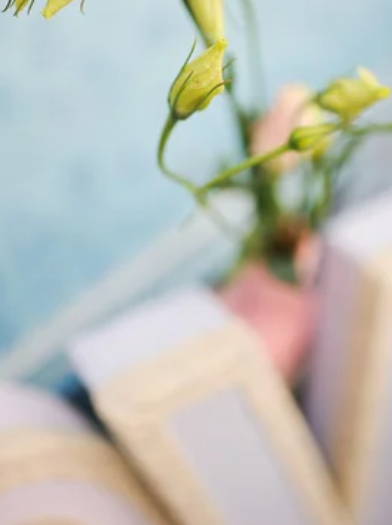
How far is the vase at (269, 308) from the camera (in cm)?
71.7
